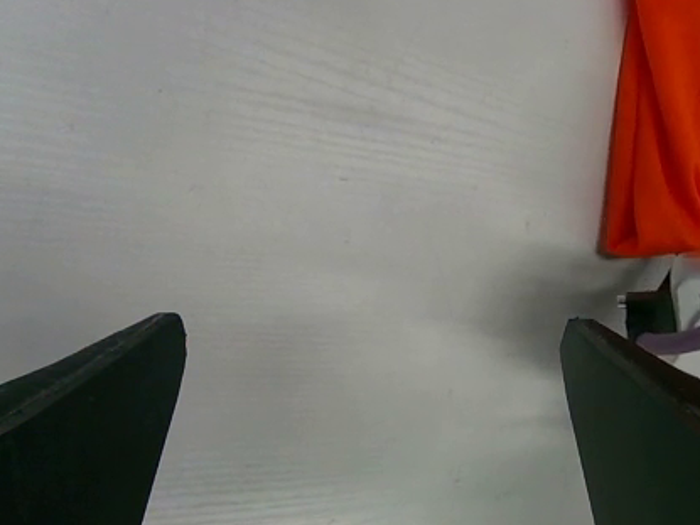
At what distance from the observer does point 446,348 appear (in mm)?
317

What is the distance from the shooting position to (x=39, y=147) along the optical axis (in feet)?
0.71

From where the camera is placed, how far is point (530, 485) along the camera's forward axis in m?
0.37

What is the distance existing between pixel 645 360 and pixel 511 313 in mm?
225

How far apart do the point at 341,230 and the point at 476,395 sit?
0.12 metres

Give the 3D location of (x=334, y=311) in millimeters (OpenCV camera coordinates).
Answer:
(-6, 21, 282)

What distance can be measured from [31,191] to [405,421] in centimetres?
19.1

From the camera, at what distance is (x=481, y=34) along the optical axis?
0.927 feet

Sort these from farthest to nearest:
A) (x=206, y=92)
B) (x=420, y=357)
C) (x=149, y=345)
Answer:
1. (x=420, y=357)
2. (x=206, y=92)
3. (x=149, y=345)

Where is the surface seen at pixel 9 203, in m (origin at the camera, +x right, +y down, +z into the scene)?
(-0.108, -0.019, 0.215)

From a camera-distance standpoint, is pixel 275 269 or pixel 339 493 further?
pixel 339 493

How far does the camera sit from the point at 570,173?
329 mm

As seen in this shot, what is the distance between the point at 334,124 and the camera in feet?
0.86

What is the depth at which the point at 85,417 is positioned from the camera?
10.7 cm

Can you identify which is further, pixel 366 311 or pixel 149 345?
pixel 366 311

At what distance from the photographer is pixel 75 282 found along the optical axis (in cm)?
23.1

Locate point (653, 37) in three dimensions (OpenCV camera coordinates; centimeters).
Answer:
(14.2, -10.5, 29.7)

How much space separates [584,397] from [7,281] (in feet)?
0.60

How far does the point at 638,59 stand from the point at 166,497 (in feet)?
0.97

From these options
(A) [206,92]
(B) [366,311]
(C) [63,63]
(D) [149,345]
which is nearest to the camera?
(D) [149,345]

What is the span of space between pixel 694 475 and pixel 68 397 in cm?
8.9

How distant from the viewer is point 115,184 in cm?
22.9

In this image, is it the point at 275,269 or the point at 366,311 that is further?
the point at 366,311
